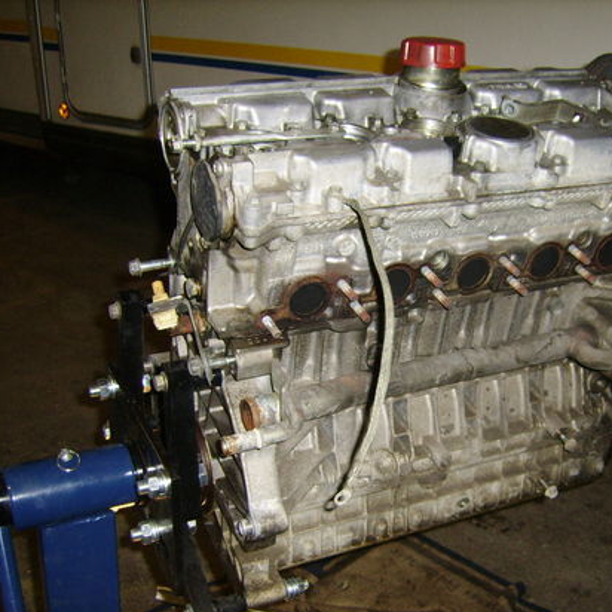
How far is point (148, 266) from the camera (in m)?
0.93
